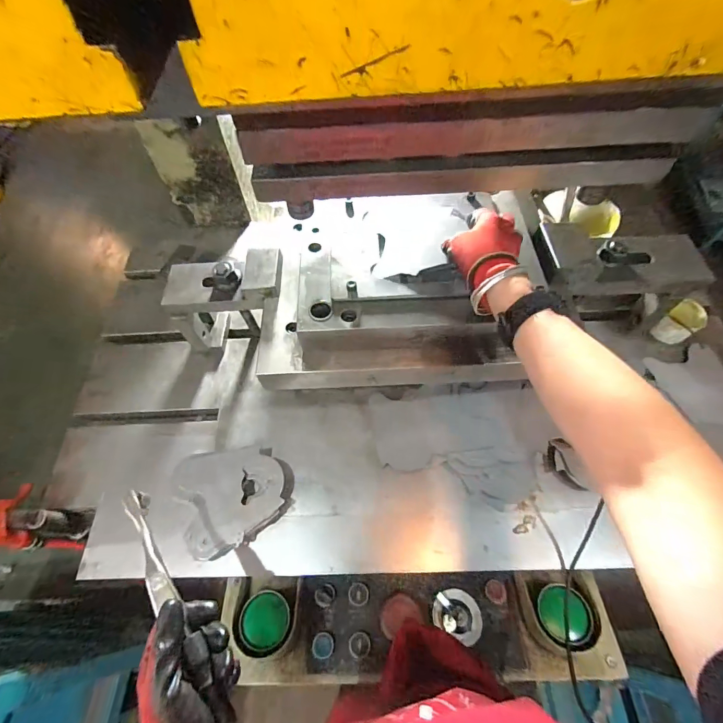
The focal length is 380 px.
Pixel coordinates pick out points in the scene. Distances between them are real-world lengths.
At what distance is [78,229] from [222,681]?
261.0 cm

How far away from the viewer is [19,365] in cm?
196.7

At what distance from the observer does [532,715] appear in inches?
9.65

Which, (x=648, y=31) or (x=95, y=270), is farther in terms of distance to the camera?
(x=95, y=270)

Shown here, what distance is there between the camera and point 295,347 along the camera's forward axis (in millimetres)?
502

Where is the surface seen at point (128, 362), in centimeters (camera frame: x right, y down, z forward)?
(-41.8, 0.1, 66.5)

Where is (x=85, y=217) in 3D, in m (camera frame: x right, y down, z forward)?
(-1.613, -0.841, 2.170)

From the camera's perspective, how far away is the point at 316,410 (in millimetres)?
623

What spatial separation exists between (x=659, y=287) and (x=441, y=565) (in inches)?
19.74

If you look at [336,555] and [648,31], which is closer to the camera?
[648,31]

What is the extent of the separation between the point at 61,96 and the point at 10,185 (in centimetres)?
275.5

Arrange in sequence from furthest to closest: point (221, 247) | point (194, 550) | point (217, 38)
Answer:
point (221, 247), point (194, 550), point (217, 38)

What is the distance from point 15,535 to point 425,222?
2.383 ft

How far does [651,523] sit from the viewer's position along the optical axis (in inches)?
9.47

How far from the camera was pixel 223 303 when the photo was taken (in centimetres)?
56.3

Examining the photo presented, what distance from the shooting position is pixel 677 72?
5.98 inches

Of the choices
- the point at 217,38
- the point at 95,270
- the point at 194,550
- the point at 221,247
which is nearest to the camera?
the point at 217,38

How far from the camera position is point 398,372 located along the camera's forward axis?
0.52m

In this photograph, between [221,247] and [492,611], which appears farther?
[221,247]

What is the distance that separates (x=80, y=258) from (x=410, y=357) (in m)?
2.44

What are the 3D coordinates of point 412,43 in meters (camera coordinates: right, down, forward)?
(0.018, -0.115, 0.137)

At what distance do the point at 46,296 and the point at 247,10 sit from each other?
259.9 cm

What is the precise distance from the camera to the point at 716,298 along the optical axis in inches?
68.77
